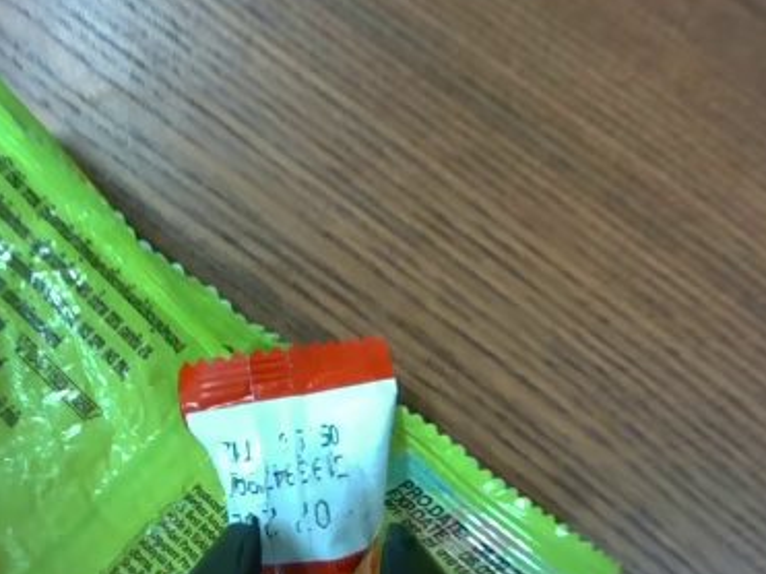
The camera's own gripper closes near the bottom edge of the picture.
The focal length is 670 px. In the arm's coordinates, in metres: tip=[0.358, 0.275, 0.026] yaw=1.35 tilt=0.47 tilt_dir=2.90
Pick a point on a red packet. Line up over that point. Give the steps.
Red packet: at (288, 407)
Spot straight below the gripper: (318, 549)
Offset right in the image ≈ -0.005 m
Offset up in the image ≈ 0.020 m
Image right, in the arm's axes = (cos(yaw), sin(yaw)) = (cos(1.35), sin(1.35)) = (0.219, 0.976)
Image up, in the arm's axes = (-sin(yaw), cos(yaw)) = (-0.976, 0.219)
Move = offset right × image right + offset up × image up = -0.005 × (0.219, 0.976) + 0.020 × (-0.976, 0.219) = (-0.021, 0.000) m
New position = tip + move = (0.358, 0.275) + (-0.021, 0.000) = (0.337, 0.275) m
Distance to move = √((-0.021)² + 0.000²) = 0.021 m
Lined up before moving (within 0.02 m)? 0.021 ≥ 0.02, so no
